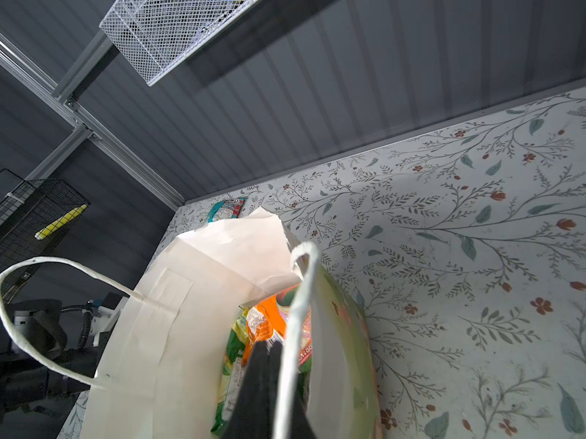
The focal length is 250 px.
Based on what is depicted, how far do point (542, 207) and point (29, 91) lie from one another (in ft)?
3.60

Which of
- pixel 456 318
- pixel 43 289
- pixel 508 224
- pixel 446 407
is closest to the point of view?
pixel 446 407

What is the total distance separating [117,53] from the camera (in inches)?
20.85

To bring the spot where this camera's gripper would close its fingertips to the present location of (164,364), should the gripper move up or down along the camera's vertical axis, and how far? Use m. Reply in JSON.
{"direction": "down", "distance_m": 0.089}

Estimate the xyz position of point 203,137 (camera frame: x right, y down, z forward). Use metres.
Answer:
(-0.261, -0.223, 0.682)

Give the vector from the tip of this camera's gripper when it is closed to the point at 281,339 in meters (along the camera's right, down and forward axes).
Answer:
(-0.001, 0.055, 0.135)

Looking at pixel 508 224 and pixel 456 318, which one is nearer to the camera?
pixel 456 318

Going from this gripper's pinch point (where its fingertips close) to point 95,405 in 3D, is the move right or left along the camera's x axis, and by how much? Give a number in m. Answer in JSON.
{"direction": "left", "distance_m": 0.149}

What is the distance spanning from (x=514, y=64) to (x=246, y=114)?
1.673 feet

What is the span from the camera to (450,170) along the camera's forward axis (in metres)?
0.45

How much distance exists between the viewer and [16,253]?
528 millimetres

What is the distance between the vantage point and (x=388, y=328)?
357mm

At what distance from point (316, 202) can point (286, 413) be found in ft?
1.66

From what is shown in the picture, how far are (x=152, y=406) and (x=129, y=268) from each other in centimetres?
68.8

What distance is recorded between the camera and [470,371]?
298 millimetres

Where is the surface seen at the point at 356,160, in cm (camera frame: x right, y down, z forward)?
(13.9, -12.7, 57.4)

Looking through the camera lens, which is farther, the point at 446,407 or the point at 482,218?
the point at 482,218

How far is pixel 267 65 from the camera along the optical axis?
50.3cm

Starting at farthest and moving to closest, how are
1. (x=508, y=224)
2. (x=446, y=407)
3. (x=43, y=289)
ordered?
1. (x=43, y=289)
2. (x=508, y=224)
3. (x=446, y=407)

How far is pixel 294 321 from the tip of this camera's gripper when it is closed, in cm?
1.6

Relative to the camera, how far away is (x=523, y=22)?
15.87 inches

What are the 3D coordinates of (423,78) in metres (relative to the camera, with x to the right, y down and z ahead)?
(0.240, -0.248, 0.482)

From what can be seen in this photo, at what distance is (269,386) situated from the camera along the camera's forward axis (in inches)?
2.77

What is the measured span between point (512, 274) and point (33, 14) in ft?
3.25

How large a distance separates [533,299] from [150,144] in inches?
35.47

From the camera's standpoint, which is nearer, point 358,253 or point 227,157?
point 358,253

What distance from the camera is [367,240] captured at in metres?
0.45
